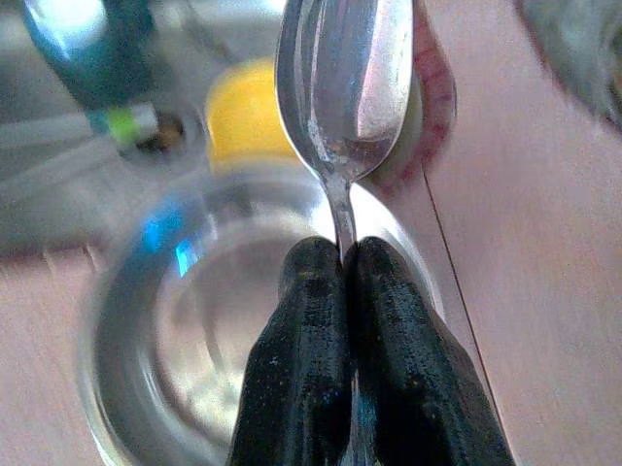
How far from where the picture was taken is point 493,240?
0.697 ft

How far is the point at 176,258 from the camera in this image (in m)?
0.18

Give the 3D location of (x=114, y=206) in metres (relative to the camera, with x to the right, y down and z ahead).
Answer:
(-0.184, -0.026, 0.357)

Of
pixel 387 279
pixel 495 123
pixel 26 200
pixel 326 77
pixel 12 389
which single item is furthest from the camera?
pixel 26 200

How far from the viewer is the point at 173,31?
0.40 metres

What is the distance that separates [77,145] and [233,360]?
11.42 inches

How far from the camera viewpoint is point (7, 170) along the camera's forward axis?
0.34m

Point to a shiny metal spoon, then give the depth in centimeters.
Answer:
(345, 87), 10.8 centimeters

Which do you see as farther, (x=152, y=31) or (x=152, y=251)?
(x=152, y=31)

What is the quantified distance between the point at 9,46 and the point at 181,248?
34.7 cm

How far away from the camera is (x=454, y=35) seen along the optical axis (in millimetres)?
249

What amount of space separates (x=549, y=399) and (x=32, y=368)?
240mm

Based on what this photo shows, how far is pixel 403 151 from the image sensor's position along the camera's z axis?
0.22 meters

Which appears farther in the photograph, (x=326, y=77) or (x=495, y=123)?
(x=495, y=123)

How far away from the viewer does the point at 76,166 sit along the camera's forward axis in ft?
1.17

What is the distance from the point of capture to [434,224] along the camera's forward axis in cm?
21.1

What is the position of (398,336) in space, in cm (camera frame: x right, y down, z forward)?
(1.3, 1.6, 6.3)
